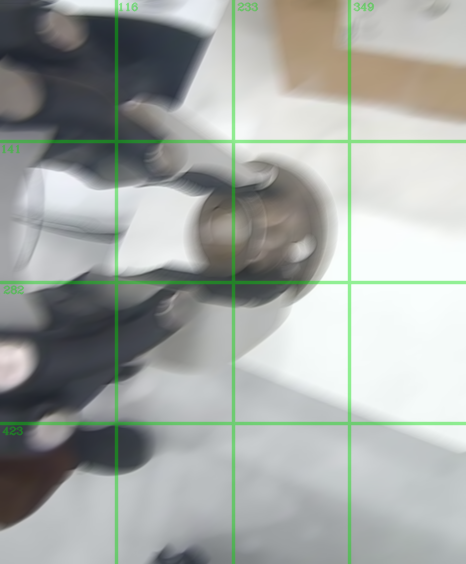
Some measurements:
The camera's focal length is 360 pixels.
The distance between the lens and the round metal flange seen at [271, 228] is 123 mm.
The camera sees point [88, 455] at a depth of 938 mm.
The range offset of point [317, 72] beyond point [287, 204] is 158 mm.
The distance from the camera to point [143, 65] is 780 mm.
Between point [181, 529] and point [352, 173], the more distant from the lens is point [181, 529].
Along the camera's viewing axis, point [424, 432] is 264 mm out.
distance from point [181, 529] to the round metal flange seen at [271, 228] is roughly 1009 mm
